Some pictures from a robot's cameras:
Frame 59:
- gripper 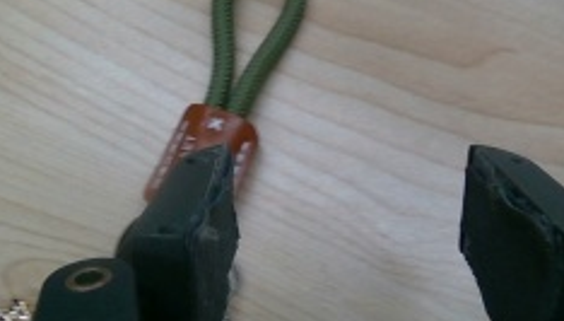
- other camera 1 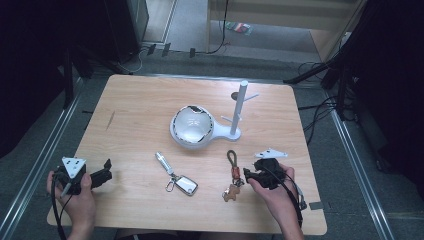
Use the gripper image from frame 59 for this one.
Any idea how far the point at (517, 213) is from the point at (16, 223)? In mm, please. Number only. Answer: 138
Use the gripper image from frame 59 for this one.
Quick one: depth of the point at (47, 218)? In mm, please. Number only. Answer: 156
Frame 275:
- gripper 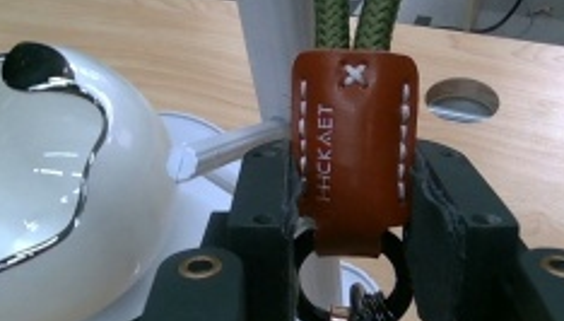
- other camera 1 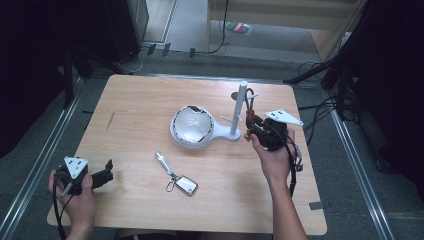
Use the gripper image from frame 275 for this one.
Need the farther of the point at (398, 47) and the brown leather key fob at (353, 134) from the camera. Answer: point at (398, 47)
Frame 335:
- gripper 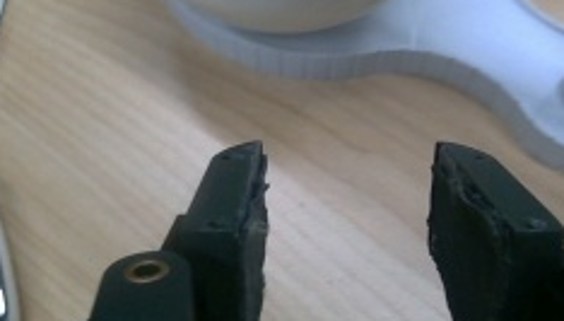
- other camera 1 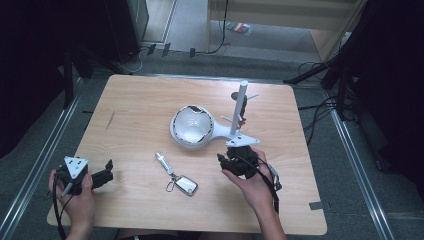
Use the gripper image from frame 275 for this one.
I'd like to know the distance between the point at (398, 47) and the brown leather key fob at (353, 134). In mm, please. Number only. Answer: 336
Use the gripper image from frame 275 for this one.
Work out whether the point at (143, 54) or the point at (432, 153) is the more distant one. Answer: point at (143, 54)
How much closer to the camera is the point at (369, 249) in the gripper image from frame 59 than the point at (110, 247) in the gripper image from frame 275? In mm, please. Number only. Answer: 63
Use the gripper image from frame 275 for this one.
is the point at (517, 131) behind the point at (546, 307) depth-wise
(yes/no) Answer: Yes
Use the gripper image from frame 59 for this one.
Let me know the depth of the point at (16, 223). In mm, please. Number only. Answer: 157
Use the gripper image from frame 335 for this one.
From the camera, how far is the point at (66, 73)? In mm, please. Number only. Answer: 231
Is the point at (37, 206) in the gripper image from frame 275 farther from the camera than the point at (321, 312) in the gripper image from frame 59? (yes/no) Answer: Yes
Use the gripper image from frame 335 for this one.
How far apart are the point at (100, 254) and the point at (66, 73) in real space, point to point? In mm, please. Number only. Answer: 85
